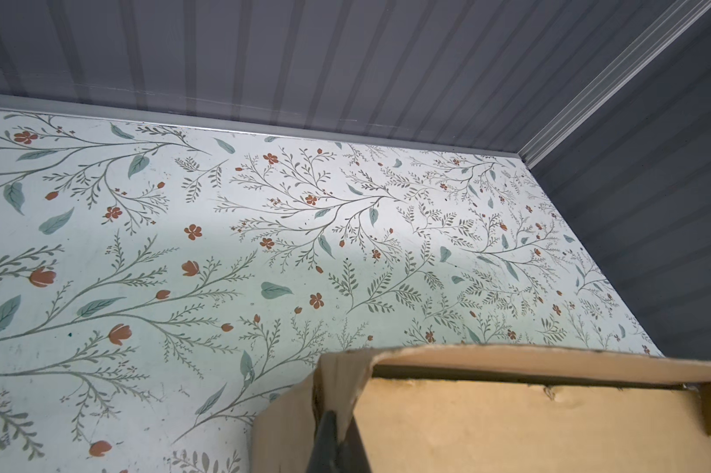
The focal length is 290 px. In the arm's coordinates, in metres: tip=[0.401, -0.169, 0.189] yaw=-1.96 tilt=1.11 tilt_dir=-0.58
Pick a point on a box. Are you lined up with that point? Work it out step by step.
Box: at (491, 433)
Going straight down, the gripper lands at: (271, 454)
Offset right in the image ≈ 0.074 m
Offset up in the image ≈ 0.001 m
Image right, in the arm's axes = (cos(yaw), sin(yaw)) = (cos(-1.96), sin(-1.96)) = (-0.379, -0.925)
Image up, in the arm's axes = (-sin(yaw), cos(yaw)) = (0.925, -0.379)
Move = offset right × image right + offset up × image up = 0.074 × (-0.379, -0.925) + 0.001 × (0.925, -0.379) = (-0.027, -0.069) m
Goal = tip + move = (0.401, -0.169) + (-0.027, -0.069) = (0.374, -0.238) m
Distance to move = √((-0.027)² + (-0.069)²) = 0.074 m
Lined up (within 0.02 m)? 0.074 ≥ 0.02, so no
